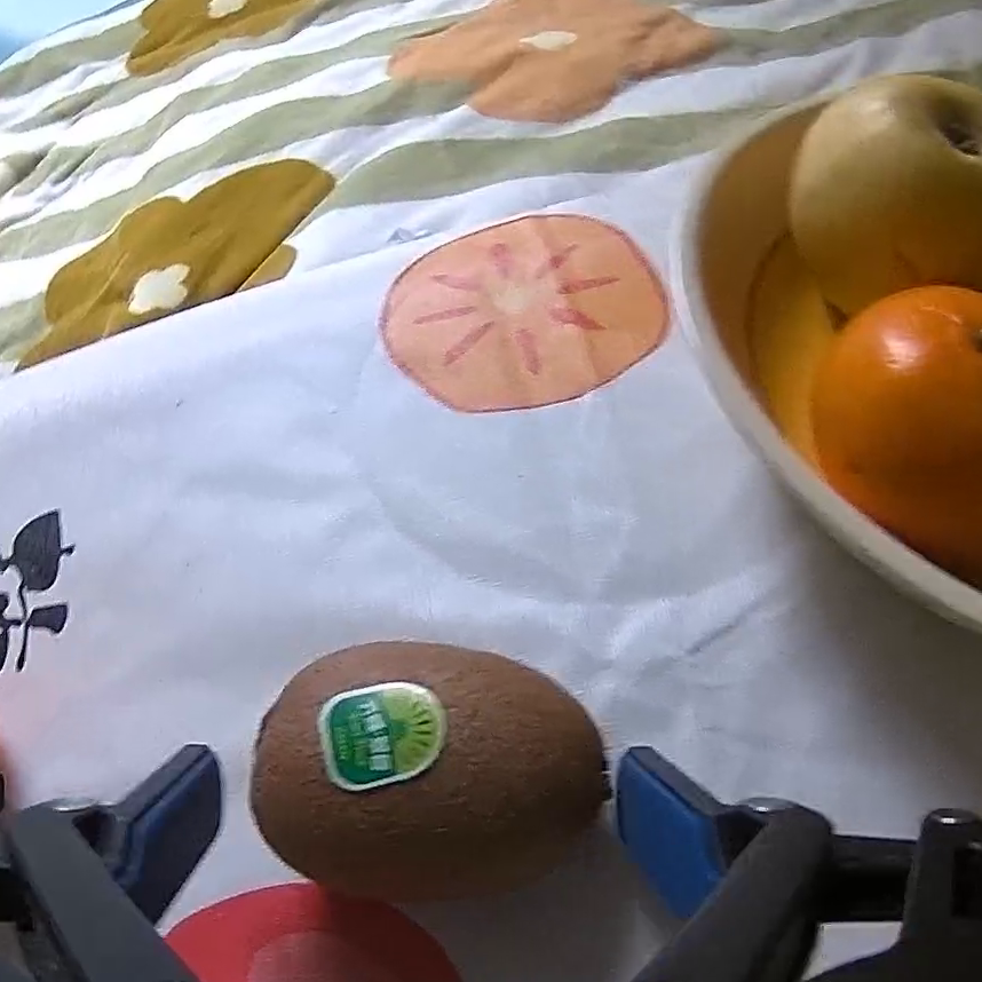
Operator: Check this for me: is the kiwi wider than 5 inches? Reply YES or NO.
Robot: NO
Operator: What horizontal direction, left or right, takes the cream bowl at (971, 599) to the kiwi in this picture?
Robot: left
Operator: Which side is the kiwi on compared to the yellowish apple in the image, right or left?
Robot: left
Operator: Picture-wise, does getting the yellowish apple to the cream bowl at (971, 599) require moving it down or up?
Robot: down
Operator: In this photo, which way must the kiwi travel vertically to reach the cream bowl at (971, 599): up or down?
Robot: up
